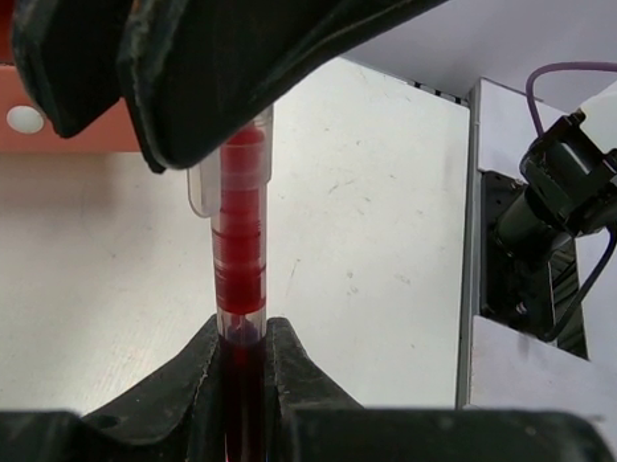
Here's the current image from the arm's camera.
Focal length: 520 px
Looking at this photo, what's the depth of the red pen at (240, 305) in inches?
3.9
How distant is the red pen at (240, 305) from the white knob at (24, 118) in inches?
11.6
depth check: point (158, 208) vs point (12, 121), which is farther
point (158, 208)
i need the depth for the white knob at (24, 118)
Give it in inches.
12.7
Is it the case that point (432, 156) is closer to the camera than point (109, 64)? (yes/no)
no
